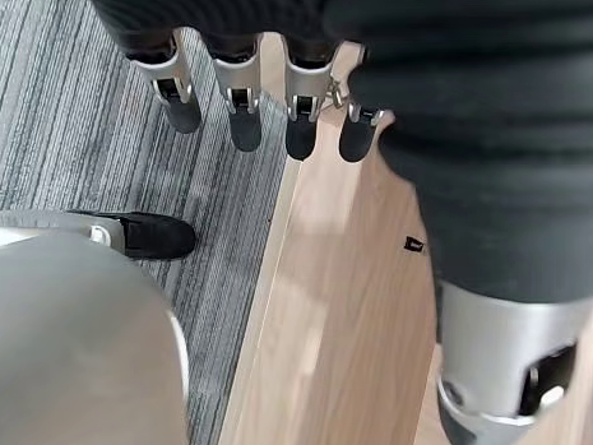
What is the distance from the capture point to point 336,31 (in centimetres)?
6.3

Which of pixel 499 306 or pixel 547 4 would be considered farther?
pixel 499 306

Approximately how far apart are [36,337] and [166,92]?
0.326ft

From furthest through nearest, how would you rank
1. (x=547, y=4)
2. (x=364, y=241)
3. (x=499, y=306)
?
(x=364, y=241)
(x=499, y=306)
(x=547, y=4)

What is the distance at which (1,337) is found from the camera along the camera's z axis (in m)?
0.095

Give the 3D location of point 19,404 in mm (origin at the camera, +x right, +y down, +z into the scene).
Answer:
(-65, 43, 88)

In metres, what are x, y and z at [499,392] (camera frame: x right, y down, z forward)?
(0.037, 0.032, 0.075)

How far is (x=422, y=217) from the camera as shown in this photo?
0.073 m

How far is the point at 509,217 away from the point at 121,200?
575 millimetres

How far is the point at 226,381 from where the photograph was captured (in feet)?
2.044

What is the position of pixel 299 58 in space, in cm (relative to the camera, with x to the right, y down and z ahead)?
(0.1, -5.5, 14.0)

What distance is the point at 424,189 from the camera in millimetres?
67

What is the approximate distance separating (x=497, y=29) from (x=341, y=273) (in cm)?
59.6

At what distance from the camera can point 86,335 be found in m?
0.113

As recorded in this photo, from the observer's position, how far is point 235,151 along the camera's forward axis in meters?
0.631

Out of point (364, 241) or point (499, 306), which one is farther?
point (364, 241)

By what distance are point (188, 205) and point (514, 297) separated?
0.572 metres

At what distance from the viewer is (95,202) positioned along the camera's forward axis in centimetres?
54.5

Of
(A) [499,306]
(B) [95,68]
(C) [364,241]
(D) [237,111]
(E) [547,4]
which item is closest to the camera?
(E) [547,4]

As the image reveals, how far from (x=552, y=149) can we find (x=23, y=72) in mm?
625

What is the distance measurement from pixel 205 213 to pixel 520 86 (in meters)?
0.586

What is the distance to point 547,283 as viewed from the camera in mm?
62
